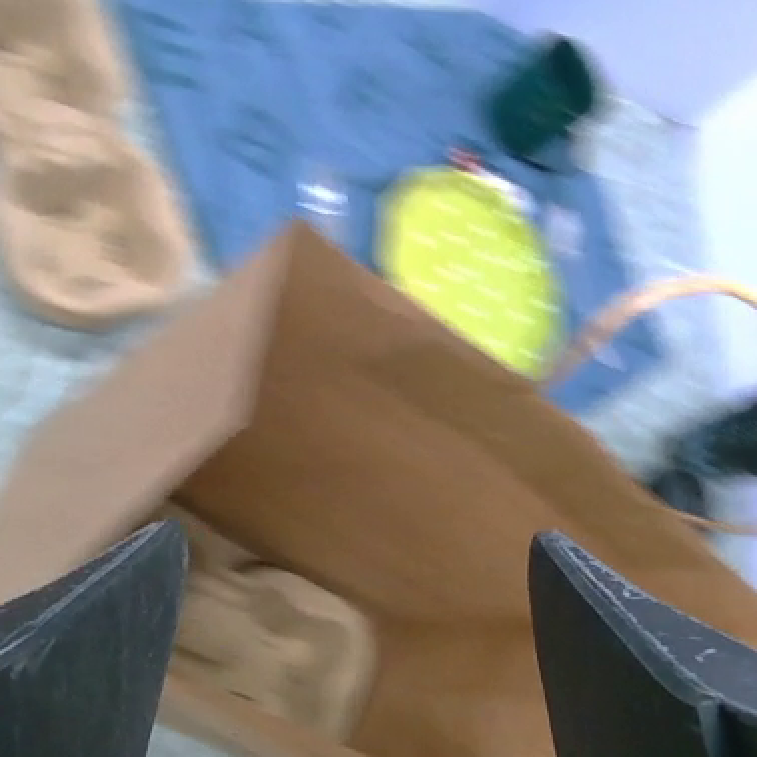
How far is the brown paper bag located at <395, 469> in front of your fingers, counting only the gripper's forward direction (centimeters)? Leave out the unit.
11.8

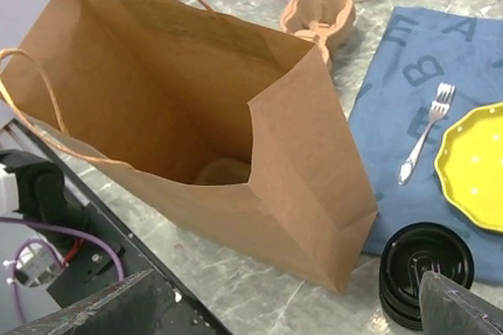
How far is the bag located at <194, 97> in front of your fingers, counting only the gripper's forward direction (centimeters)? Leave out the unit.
35.3

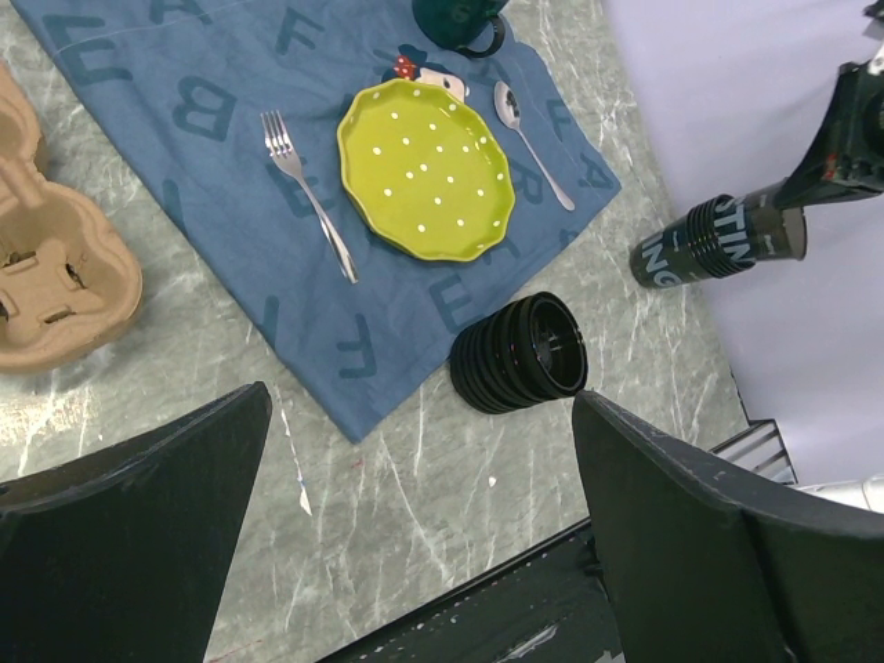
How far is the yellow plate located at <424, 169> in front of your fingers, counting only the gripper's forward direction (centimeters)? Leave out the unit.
39.7

